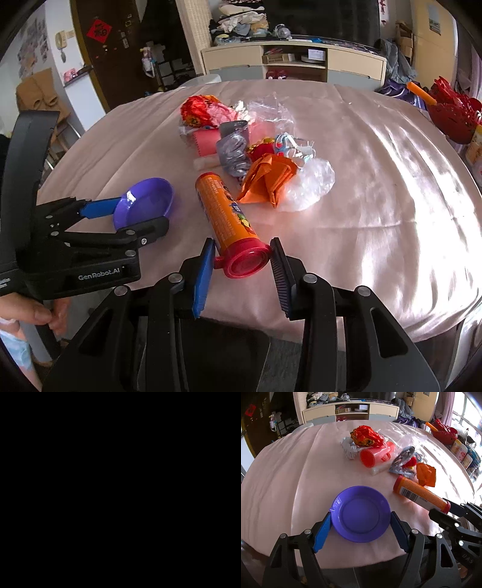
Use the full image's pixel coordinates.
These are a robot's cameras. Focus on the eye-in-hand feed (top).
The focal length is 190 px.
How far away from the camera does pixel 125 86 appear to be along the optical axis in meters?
1.642

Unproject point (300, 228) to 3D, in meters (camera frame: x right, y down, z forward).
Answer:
(0.050, 0.025, 0.148)

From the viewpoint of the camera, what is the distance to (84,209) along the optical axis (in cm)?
13.2

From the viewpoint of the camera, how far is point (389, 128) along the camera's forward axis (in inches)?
9.02

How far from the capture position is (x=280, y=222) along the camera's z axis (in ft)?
0.505

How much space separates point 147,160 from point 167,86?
83.42 inches

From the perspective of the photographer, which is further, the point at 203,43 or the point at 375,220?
the point at 203,43

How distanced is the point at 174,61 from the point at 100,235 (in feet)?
7.136

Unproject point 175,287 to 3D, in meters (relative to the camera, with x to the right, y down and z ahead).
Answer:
(-0.028, 0.038, 0.069)

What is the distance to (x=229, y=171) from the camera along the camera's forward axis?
18.8 centimetres

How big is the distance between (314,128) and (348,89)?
0.268 meters

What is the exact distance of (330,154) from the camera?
20.0 cm

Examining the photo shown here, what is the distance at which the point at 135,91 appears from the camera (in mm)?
1807

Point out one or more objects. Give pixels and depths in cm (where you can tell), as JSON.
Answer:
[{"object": "purple plastic plate", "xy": [145, 196], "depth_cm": 19.6}, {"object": "orange snack tube", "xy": [223, 211], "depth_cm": 12.8}, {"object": "clear bag", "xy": [310, 183]}]

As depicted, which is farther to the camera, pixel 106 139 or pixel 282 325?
pixel 106 139

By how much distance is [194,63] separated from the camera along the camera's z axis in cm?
121.0

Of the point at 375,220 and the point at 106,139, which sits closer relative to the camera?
the point at 375,220

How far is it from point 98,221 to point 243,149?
199mm
